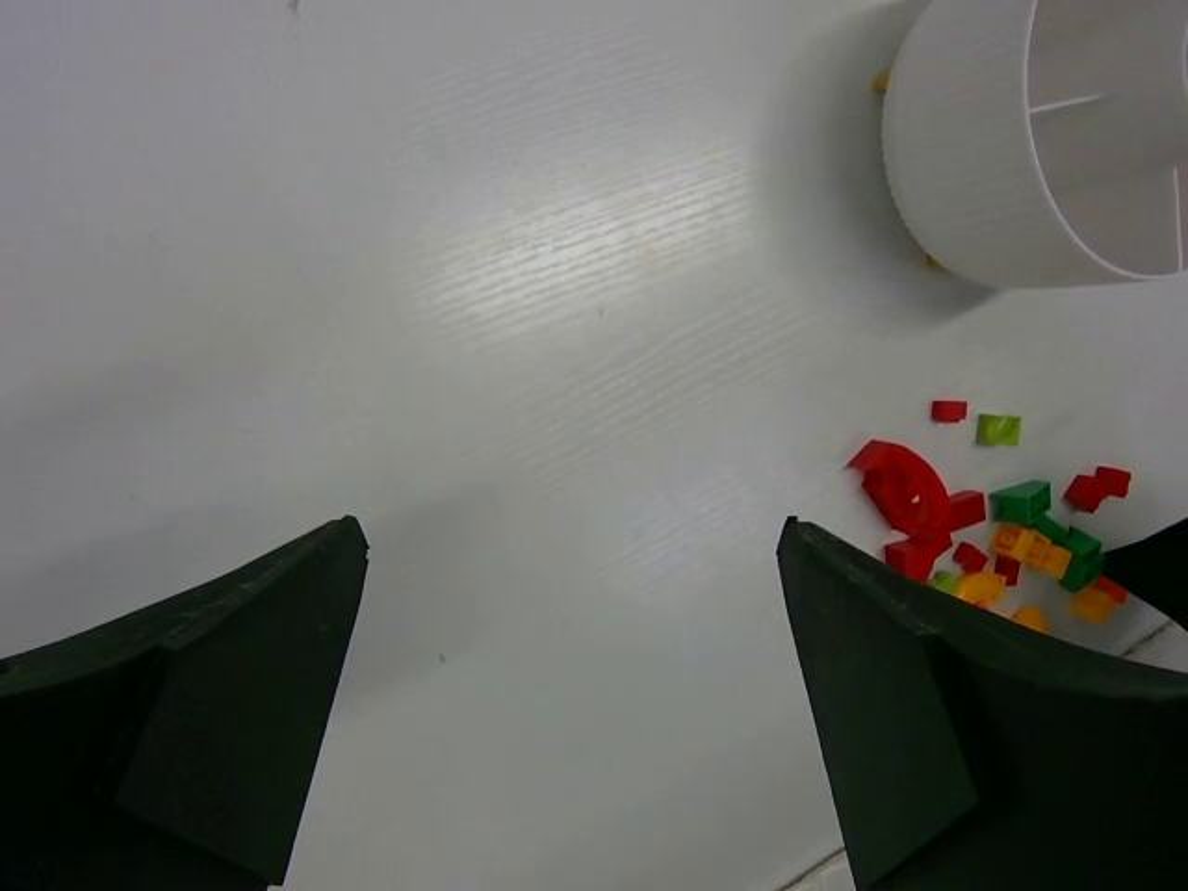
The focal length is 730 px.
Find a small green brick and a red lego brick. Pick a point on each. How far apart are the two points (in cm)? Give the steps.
Small green brick: at (1025, 502), depth: about 38.2 cm
Red lego brick: at (968, 555), depth: about 39.0 cm
Gap in the image plane: about 4.0 cm
Depth gap = 39.0 - 38.2 = 0.8 cm
Distance = sqrt(gap in the image plane^2 + depth gap^2) = sqrt(4.0^2 + 0.8^2) = 4.1 cm
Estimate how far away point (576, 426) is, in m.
0.31
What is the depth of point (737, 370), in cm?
33.6
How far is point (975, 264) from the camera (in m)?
0.32
